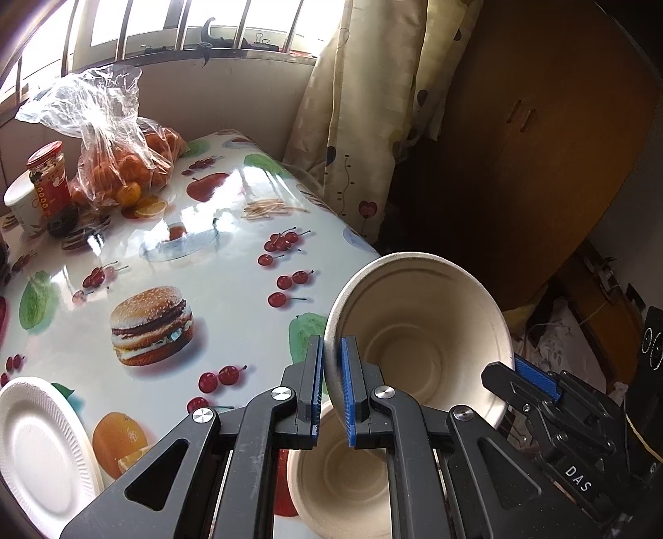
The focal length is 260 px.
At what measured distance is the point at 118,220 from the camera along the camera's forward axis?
268 millimetres

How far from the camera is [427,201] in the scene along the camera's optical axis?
900 mm

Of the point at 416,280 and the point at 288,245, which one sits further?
the point at 288,245

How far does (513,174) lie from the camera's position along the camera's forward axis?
0.62 m

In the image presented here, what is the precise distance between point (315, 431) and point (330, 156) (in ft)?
1.69

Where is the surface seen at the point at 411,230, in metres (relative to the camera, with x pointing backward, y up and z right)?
(-1.000, 0.195, 0.339)

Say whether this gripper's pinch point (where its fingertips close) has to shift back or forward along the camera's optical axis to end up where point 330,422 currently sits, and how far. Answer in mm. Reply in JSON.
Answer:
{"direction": "forward", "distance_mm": 41}

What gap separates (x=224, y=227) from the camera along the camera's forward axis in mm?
317

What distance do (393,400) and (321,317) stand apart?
0.651ft

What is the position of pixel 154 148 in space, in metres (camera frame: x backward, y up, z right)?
(-0.302, 0.212, -0.286)

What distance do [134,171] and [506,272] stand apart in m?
1.05

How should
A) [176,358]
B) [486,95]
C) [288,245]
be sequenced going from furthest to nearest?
[486,95] → [288,245] → [176,358]

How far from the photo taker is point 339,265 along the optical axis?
32.2 centimetres

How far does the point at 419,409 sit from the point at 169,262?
294mm

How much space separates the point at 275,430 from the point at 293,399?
13 millimetres

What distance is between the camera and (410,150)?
86.6 centimetres

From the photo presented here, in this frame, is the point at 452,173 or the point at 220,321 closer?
the point at 220,321

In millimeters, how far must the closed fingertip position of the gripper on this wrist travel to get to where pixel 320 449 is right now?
102

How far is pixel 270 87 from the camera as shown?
0.51 metres

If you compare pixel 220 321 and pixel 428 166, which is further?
pixel 428 166

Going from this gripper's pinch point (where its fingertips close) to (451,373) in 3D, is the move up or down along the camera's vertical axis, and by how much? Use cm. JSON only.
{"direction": "down", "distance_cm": 3.6}

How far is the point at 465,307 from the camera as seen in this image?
0.16 m

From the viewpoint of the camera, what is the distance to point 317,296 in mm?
286

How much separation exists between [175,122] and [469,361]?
670mm

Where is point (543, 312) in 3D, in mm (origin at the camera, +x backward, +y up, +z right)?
(-811, -151, 930)

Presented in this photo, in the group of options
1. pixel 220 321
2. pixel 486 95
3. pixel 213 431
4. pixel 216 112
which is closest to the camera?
pixel 213 431

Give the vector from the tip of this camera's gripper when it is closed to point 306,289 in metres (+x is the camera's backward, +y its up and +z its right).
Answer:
(-0.158, 0.022, -0.026)
